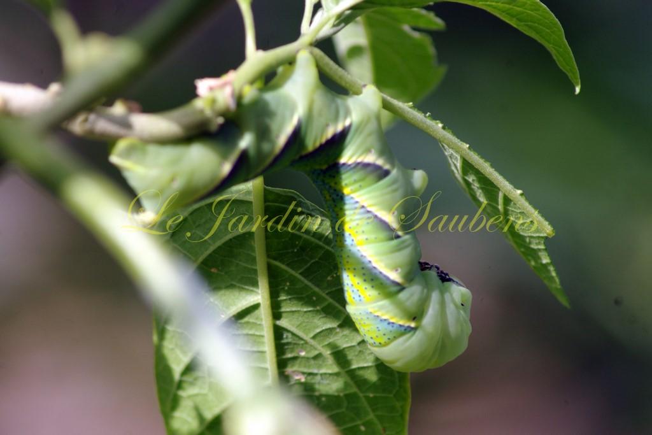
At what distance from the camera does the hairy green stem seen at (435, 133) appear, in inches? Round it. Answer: Roughly 7 inches from the viewpoint.
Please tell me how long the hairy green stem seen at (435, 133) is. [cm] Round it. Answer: Around 5 centimetres, longest side.
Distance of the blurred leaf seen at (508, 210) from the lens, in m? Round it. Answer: 0.20 metres, roughly.
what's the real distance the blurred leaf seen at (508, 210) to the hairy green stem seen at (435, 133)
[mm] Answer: I get 26 millimetres.
